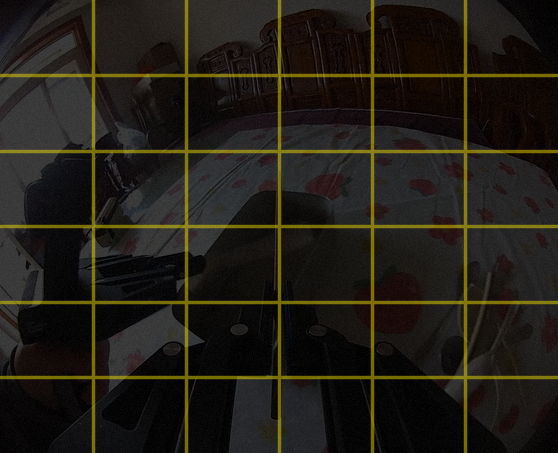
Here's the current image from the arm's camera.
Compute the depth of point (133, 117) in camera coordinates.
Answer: 148.9 cm
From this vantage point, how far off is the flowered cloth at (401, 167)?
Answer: 34.1 cm
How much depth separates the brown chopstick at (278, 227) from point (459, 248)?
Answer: 3.9 cm
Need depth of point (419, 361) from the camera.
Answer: 14.4 cm
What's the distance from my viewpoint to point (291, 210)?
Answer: 30.4 cm
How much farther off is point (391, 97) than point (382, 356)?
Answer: 77.3 cm
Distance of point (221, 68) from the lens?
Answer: 124.6 cm
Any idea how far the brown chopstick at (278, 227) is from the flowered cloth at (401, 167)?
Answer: 31.5 cm
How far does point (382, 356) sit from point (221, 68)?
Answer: 183.7 cm
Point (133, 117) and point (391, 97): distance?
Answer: 212.3 cm
